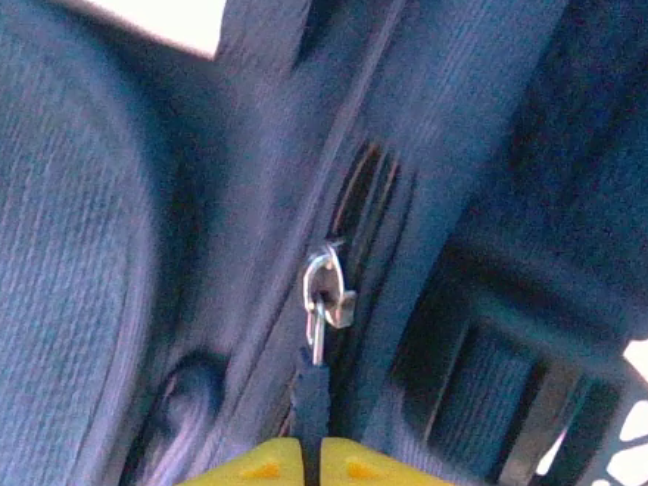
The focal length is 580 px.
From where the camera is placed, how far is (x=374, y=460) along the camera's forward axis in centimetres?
8.1

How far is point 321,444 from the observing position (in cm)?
8.5

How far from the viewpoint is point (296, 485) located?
0.073 meters

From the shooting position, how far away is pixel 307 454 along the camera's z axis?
8.4 centimetres
